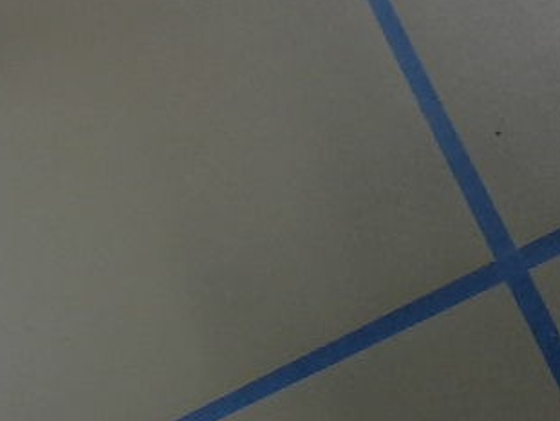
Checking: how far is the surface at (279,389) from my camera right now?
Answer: 15.9 in or so.
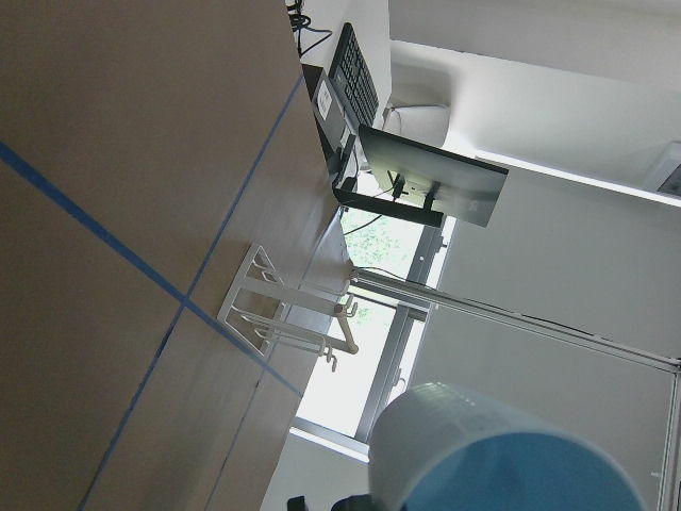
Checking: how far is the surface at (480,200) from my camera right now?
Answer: 46.1 in or so.
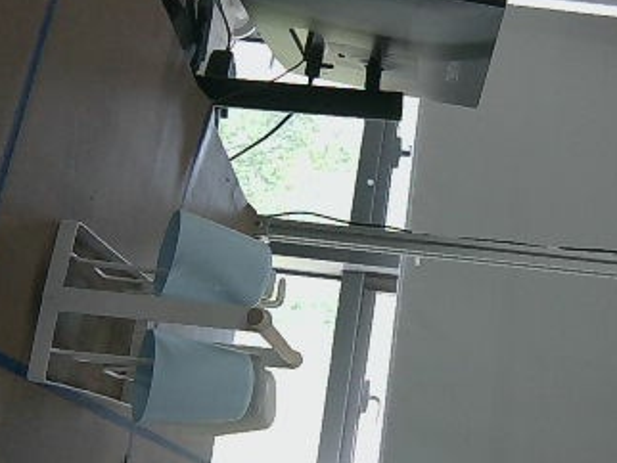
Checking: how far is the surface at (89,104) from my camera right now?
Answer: 30.6 in or so.
